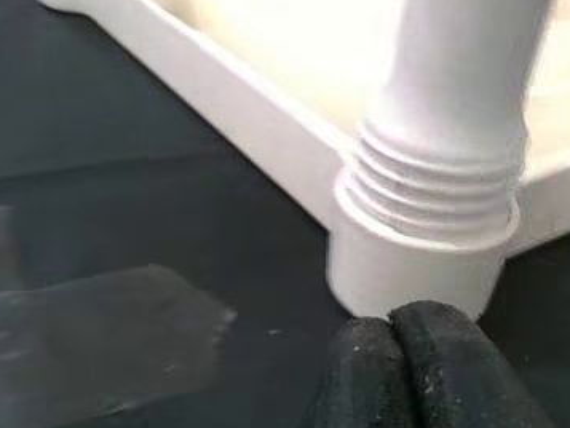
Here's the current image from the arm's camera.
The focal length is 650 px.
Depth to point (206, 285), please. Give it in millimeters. about 199 mm
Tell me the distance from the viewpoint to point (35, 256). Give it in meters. about 0.204 m
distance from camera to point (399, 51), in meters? about 0.156 m
